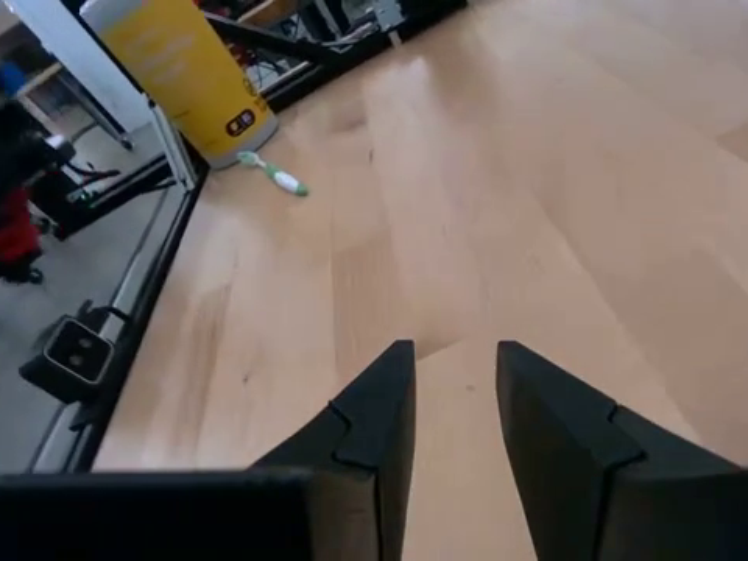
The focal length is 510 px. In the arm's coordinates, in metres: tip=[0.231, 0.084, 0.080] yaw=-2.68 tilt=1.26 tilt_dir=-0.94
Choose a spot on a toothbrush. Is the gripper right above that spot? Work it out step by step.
Toothbrush: at (285, 181)
Spot straight below the gripper: (584, 535)
Gap right in the image ≈ -0.195 m
Gap up in the image ≈ 0.357 m
Image right, in the arm's axes = (cos(yaw), sin(yaw)) = (cos(-2.68), sin(-2.68)) = (-0.895, -0.445)
Image up, in the arm's axes = (-sin(yaw), cos(yaw)) = (0.445, -0.895)
Move = gap right * image right + gap up * image up = -0.195 * (-0.895, -0.445) + 0.357 * (0.445, -0.895) = (0.333, -0.233) m
Goal = tip + move = (0.231, 0.084) + (0.333, -0.233) = (0.564, -0.149) m
Length of the move = sqrt(0.333^2 + (-0.233)^2) = 0.406 m
Lined up (within 0.02 m)? 0.406 >= 0.02, so no
